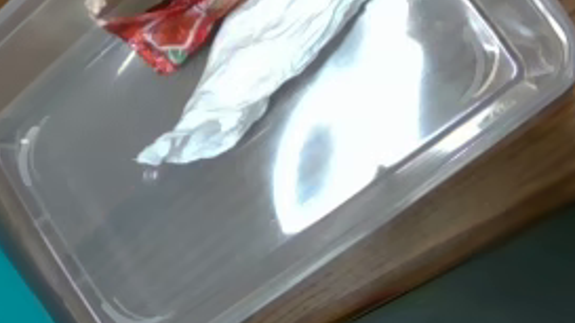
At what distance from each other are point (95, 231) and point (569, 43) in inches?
11.52

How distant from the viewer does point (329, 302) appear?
1.321 ft

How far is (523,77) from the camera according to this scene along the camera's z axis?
372mm

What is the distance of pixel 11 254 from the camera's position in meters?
0.433

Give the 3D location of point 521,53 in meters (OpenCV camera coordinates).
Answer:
(0.123, -0.057, 0.371)

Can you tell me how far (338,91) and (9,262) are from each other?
0.774 ft

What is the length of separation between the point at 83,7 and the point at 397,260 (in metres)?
0.228

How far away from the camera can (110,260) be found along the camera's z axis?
1.401ft

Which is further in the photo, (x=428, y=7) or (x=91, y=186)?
(x=91, y=186)

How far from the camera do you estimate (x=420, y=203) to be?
0.390 metres

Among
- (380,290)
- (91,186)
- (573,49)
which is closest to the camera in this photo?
(573,49)

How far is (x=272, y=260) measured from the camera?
0.406 meters

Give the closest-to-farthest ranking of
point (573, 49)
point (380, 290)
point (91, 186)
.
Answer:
point (573, 49) < point (380, 290) < point (91, 186)

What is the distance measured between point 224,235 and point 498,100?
0.173 metres

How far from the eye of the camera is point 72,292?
43.2 cm

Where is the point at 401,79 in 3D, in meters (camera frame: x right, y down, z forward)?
(0.062, -0.046, 0.384)

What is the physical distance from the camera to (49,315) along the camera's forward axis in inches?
16.85

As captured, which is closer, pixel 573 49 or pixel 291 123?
pixel 573 49

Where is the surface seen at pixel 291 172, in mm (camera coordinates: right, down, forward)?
(2, 6, 401)

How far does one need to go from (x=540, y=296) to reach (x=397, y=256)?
0.076 metres

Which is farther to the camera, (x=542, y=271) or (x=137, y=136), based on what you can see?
(x=137, y=136)

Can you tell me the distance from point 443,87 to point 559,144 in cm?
6.6

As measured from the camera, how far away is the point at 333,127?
0.394m
